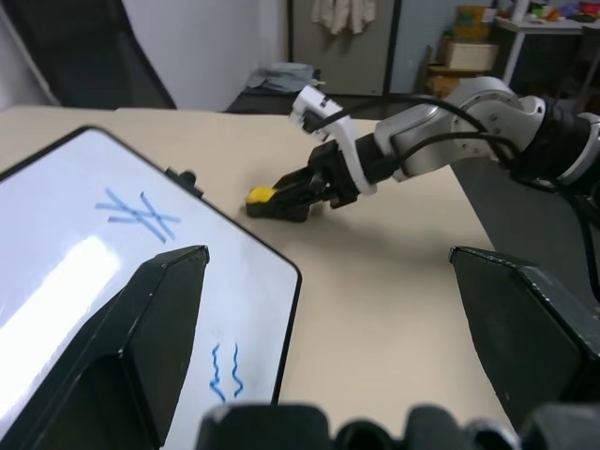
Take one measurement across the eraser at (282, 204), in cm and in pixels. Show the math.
Physical size ~ 7.1 cm
Edge pixels: (246, 200), (308, 208)
Size in pixels = sqrt((308 - 246)**2 + (208 - 200)**2) = 63 px
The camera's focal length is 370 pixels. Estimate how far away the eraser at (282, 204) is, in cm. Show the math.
Depth = focal length * physical size / size in pixels = 370 * 7.1 / 63 = 41.7 cm
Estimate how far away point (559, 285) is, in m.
0.07
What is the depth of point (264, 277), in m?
0.30
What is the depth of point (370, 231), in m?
0.41
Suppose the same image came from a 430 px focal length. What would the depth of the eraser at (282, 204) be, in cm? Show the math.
Depth = focal length * physical size / size in pixels = 430 * 7.1 / 63 = 48.5 cm
